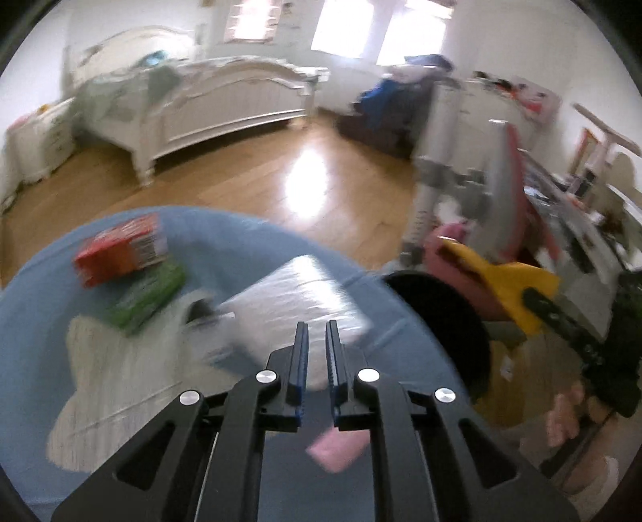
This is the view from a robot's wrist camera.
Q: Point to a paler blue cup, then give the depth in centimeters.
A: I can't tell, because I don't see any paler blue cup.
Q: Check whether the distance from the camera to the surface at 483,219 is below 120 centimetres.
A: Yes
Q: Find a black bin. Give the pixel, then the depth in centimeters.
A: 441,313, 45.8 centimetres
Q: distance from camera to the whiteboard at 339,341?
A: I can't find the whiteboard in this picture.
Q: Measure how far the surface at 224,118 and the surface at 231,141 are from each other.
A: 33.1 centimetres
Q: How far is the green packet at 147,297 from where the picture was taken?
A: 16.4 centimetres
